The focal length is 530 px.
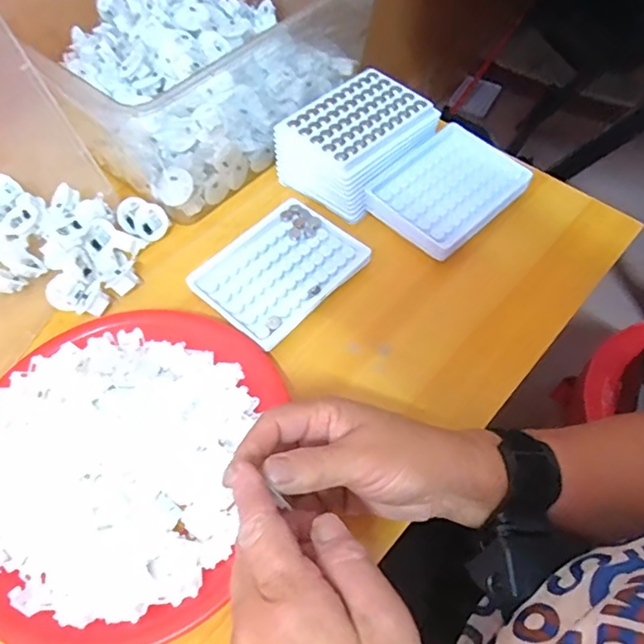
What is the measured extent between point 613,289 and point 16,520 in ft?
3.351

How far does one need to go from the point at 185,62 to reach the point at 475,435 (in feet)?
1.389

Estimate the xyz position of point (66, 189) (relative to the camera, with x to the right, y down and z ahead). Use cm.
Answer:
(-22.9, -11.9, 47.6)

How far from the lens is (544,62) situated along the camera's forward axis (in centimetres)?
127.4

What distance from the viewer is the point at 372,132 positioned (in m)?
0.471

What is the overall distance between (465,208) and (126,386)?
1.057 feet

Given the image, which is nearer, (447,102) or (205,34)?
(205,34)

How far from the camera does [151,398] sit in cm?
38.6

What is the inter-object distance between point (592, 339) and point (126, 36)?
90.1cm

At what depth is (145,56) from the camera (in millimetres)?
508

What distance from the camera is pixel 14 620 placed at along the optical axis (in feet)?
1.022

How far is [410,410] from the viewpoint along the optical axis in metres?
0.400

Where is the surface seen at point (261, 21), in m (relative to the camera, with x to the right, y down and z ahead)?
(-0.062, -0.306, 0.544)

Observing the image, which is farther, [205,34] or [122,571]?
[205,34]

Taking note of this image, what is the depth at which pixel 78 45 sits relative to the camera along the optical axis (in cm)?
52.7

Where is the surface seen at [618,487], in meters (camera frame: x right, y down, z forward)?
(0.177, 0.099, 0.318)

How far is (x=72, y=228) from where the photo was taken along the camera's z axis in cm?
46.0

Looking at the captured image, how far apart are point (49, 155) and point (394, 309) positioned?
1.159ft

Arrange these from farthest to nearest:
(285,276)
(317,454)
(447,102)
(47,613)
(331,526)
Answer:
(447,102), (285,276), (47,613), (317,454), (331,526)

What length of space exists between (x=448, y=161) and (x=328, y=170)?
119 mm

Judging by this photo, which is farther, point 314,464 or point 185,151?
point 185,151

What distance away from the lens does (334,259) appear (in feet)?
1.500

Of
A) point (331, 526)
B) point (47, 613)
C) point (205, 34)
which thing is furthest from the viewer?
point (205, 34)
